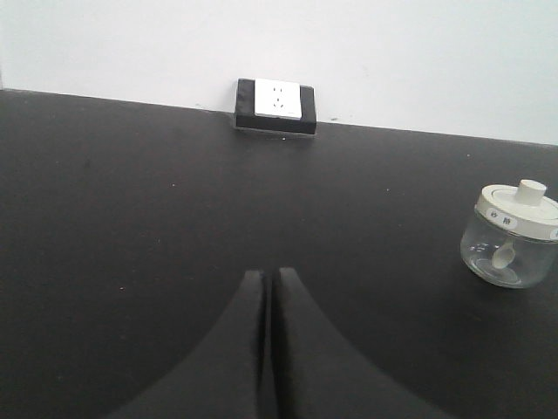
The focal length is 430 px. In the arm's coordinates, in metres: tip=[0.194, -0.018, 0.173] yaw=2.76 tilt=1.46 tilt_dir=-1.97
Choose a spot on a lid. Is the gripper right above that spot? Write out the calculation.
Lid: pixel (520, 209)
Spot straight below the gripper: below the image
Gap right in the image ≈ 0.247 m
Gap up in the image ≈ 0.249 m
Image right, in the arm's axes = (cos(yaw), sin(yaw)) = (cos(2.76), sin(2.76)) = (-0.928, 0.372)
Image up, in the arm's axes = (-sin(yaw), cos(yaw)) = (-0.372, -0.928)
Move = gap right × image right + gap up × image up = 0.247 × (-0.928, 0.372) + 0.249 × (-0.372, -0.928) = (-0.322, -0.139) m
Goal = tip + move = (0.194, -0.018) + (-0.322, -0.139) = (-0.128, -0.157) m
Length of the move = √((-0.322)² + (-0.139)²) = 0.351 m
Lined up (within 0.02 m)? 0.351 ≥ 0.02, so no
